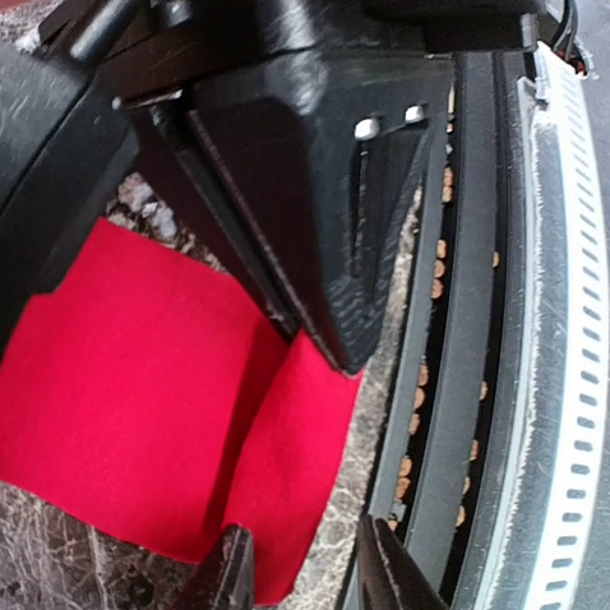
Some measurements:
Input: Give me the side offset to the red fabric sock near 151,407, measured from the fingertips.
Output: From here, 4.1 centimetres left.
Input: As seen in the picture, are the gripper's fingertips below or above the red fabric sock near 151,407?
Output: The gripper's fingertips appear below the red fabric sock near 151,407 in the picture.
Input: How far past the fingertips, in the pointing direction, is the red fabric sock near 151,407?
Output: Something like 2.9 centimetres.
